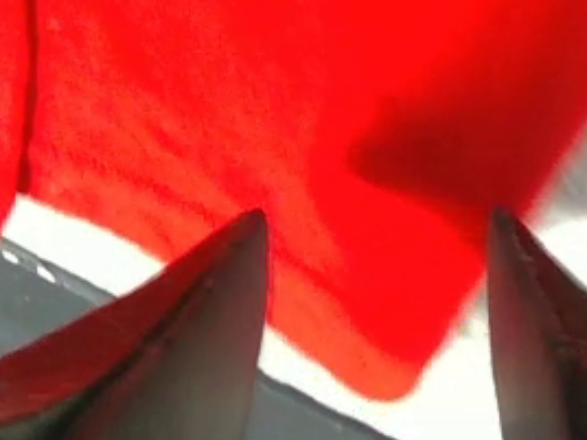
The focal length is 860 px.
1. Which is closer to where the photo was taken from, point (66,174) or point (75,325)?
Point (75,325), it seems.
2. Tell me which of point (531,285) and point (362,206) sits nearer to the lens.
Point (531,285) is closer to the camera.
3. From where this photo was taken, how far away is point (158,375)?
91 mm or so.
4. How far does the camera sit from point (522,351)?
I'd say 101 mm.
